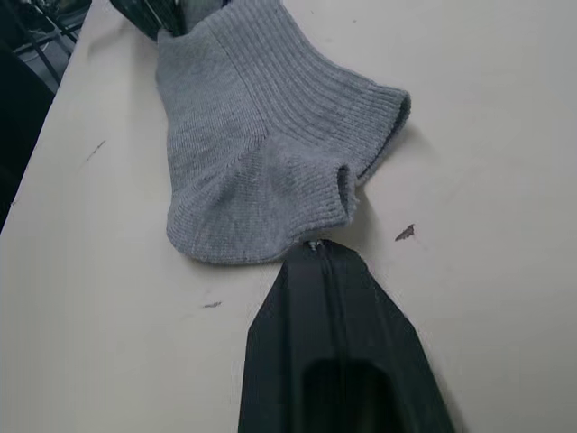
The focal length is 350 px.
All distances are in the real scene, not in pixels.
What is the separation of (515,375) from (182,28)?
217 mm

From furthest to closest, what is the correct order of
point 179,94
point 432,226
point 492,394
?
point 179,94, point 432,226, point 492,394

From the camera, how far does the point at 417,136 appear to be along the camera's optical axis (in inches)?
4.54

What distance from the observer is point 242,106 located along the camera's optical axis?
0.14 metres

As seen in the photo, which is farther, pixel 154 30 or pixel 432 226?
pixel 154 30

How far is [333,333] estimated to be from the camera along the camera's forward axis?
0.06 m

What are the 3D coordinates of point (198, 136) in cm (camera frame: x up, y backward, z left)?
(3.0, -13.6, 3.5)

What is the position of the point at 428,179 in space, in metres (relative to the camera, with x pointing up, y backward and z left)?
(0.010, -0.106, -0.042)

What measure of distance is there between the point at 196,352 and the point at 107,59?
213 millimetres

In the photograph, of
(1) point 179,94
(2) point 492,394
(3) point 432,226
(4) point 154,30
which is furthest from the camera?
(4) point 154,30

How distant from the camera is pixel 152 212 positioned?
5.44 inches

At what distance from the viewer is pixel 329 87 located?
0.13 metres

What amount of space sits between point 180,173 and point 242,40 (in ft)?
0.22

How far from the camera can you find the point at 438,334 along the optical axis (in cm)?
8.3

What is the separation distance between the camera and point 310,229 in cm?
9.3

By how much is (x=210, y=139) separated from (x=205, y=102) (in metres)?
0.02

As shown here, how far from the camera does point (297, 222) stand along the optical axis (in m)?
0.10

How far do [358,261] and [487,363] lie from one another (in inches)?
1.42

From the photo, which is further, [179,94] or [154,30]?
[154,30]

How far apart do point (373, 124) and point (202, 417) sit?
9.6 centimetres

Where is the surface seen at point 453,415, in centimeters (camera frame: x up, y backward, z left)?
(-4.3, -7.4, -3.5)

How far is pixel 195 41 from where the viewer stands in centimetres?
15.6

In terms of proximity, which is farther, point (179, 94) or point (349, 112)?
point (179, 94)
